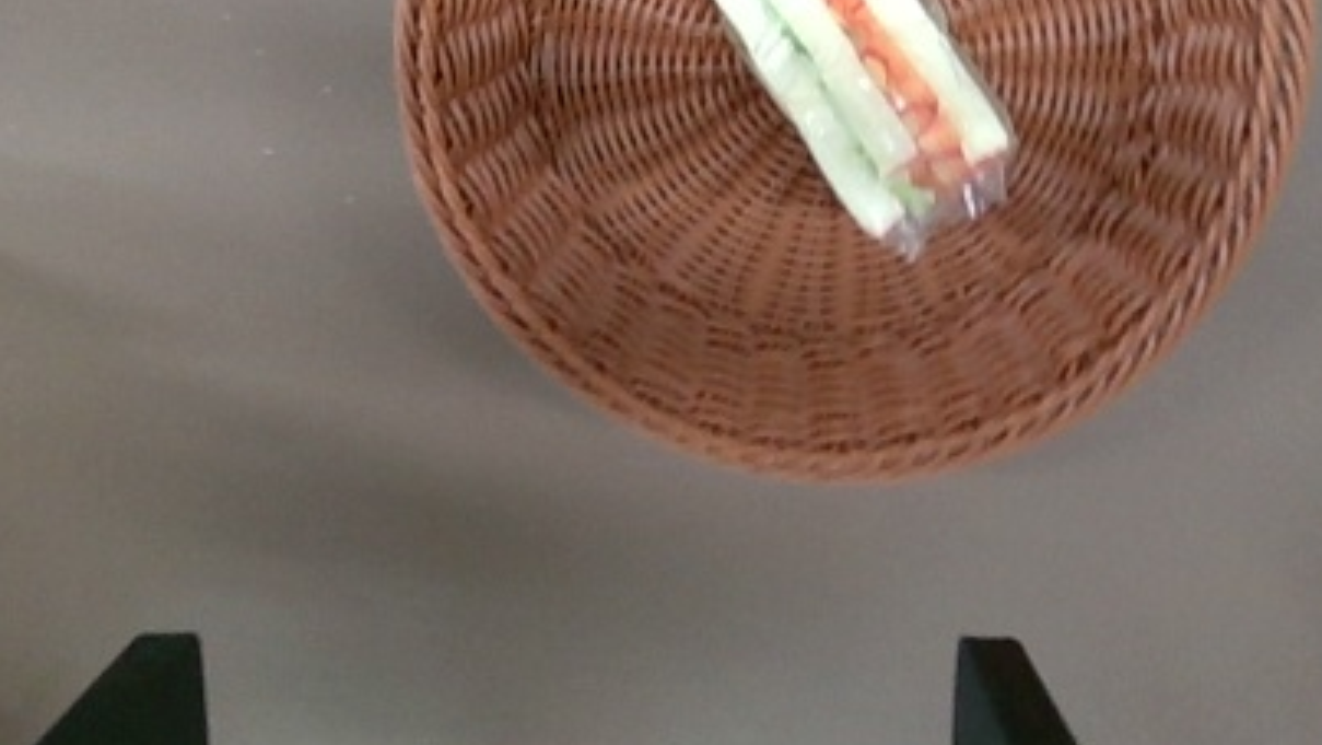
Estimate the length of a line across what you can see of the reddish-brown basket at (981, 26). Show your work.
True size ≈ 28.9 cm
Edge pixels: (398, 26), (1310, 26)
Size in the image = 1310 - 398 = 912 px
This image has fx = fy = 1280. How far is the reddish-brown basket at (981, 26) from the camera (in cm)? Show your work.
Depth = focal length · true size / size in the image = 1280 · 28.9 / 912 = 40.6 cm
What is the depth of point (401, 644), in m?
0.56
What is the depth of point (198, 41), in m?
0.48
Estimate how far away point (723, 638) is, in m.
0.55
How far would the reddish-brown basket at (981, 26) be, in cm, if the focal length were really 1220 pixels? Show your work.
Depth = focal length · true size / size in the image = 1220 · 28.9 / 912 = 38.7 cm
